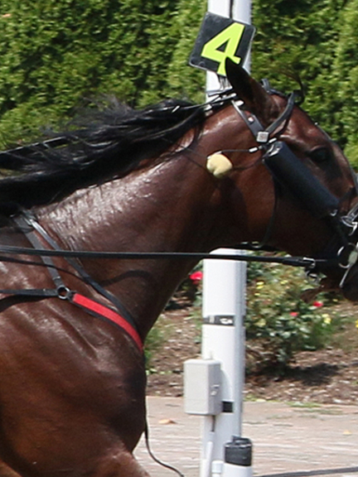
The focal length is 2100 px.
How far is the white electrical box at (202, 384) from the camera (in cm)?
995.7
